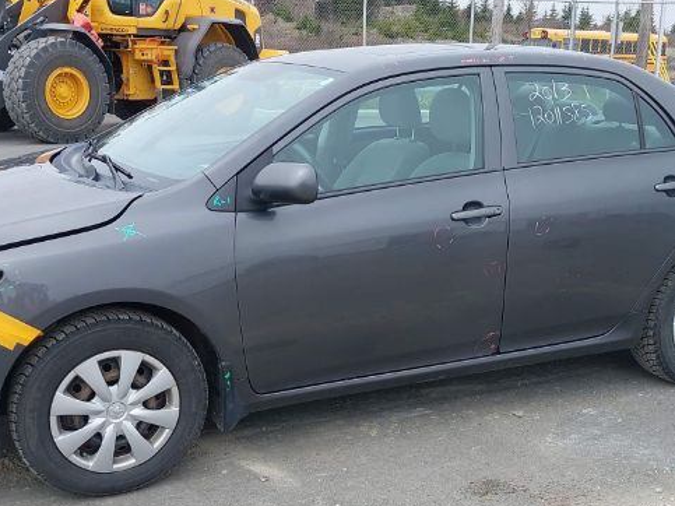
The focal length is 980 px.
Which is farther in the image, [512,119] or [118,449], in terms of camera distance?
[512,119]

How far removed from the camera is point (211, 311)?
12.1ft

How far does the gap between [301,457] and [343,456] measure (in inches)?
6.8

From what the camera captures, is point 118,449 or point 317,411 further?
point 317,411

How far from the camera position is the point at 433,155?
13.8 ft

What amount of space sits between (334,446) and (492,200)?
124cm

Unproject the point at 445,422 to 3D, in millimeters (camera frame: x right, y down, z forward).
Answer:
(485, 765, 4374)

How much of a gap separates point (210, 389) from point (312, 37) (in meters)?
24.0

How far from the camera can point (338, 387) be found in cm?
404

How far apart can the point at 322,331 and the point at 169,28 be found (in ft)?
38.1

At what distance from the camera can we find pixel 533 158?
14.3ft

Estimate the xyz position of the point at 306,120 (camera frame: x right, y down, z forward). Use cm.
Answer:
(-12, -53, 396)

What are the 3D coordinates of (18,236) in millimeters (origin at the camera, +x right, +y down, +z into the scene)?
(-1141, -57, 3504)

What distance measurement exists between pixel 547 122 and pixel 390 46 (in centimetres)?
82

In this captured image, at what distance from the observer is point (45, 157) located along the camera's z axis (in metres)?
4.66

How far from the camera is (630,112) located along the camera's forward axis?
15.3 ft

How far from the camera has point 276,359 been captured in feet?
12.7

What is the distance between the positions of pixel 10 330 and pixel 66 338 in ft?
0.64

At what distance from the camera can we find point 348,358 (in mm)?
3997

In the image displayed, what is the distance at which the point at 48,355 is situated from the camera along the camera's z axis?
3.45m
